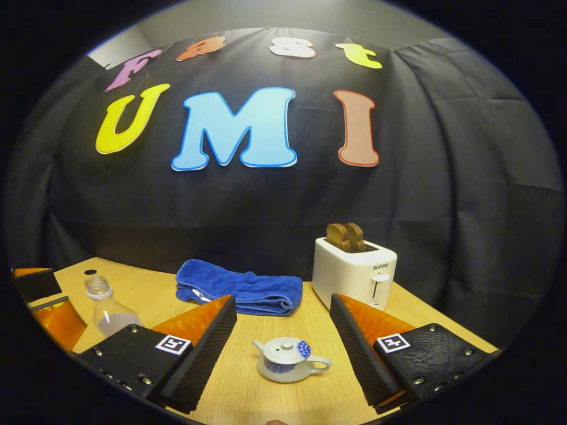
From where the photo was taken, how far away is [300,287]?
45.6 cm

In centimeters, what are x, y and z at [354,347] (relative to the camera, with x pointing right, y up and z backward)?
(4.1, -8.7, -7.6)

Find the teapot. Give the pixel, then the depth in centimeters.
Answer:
(290, 359), 15.9 centimeters

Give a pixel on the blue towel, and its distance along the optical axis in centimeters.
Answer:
(243, 289), 42.1 centimeters

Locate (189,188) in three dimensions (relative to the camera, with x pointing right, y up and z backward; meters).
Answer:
(-0.259, 0.076, -0.471)

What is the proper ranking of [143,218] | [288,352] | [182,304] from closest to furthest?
[288,352] < [182,304] < [143,218]

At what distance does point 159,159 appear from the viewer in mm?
450

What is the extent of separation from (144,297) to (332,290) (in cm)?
46.3

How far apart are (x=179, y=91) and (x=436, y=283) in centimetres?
113.9

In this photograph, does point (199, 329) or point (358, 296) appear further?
point (358, 296)

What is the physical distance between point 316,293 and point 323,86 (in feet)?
2.435

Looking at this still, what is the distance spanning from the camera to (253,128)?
473mm

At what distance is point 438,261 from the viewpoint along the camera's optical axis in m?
0.445

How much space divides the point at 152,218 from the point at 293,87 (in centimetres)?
64.2

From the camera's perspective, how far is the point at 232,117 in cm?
46.7

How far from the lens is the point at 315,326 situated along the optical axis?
317 millimetres

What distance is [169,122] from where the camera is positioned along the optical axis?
1.460 ft

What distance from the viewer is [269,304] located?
0.368 metres

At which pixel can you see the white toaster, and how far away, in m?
(355, 271), 0.304 m

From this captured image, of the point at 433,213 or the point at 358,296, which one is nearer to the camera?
the point at 358,296
